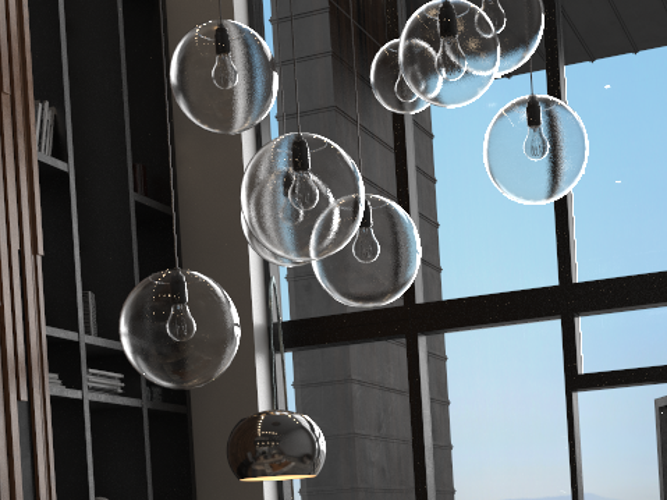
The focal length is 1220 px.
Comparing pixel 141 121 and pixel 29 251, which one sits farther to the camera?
pixel 141 121

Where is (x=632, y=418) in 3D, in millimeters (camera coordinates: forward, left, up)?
(23331, -5806, -3169)

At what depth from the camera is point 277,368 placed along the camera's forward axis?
6919 millimetres

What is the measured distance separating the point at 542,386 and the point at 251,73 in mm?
3899

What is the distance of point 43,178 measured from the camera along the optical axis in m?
6.30

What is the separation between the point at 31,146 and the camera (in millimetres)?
5722

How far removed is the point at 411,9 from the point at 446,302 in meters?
1.63

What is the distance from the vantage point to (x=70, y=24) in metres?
7.04

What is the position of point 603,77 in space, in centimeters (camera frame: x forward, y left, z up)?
(654, -139, 87)

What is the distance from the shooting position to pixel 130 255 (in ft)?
21.8

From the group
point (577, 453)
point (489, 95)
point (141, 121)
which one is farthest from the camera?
point (141, 121)

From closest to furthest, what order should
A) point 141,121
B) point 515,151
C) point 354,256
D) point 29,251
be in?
point 354,256 < point 515,151 < point 29,251 < point 141,121

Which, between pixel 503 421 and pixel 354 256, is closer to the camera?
pixel 354 256

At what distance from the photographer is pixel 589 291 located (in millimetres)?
6238

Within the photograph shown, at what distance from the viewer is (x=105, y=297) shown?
6.66 m

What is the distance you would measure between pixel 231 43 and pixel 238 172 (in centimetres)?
423

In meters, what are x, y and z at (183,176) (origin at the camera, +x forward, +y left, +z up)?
(7.17, 0.83, 0.39)

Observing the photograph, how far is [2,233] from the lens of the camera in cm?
541

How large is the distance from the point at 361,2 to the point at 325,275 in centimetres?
478

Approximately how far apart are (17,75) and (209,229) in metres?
1.59

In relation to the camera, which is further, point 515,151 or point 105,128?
point 105,128

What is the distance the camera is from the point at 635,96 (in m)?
6.45

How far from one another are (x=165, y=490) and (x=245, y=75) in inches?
174
